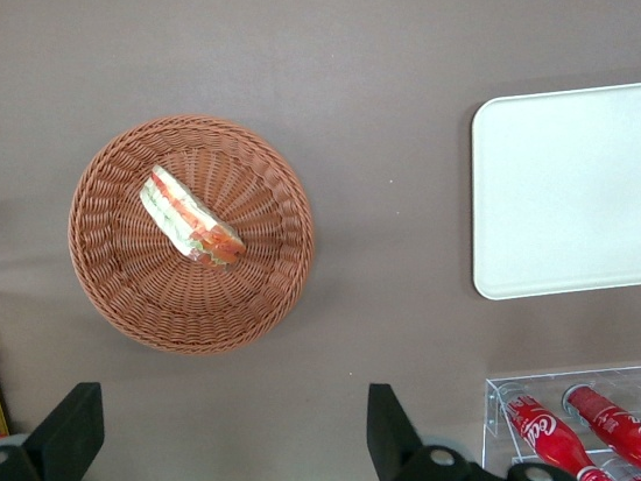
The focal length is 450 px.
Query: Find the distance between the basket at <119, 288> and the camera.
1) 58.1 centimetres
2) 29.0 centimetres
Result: 1
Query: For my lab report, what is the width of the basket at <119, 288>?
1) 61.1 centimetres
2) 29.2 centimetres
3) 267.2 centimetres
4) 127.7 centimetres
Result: 2
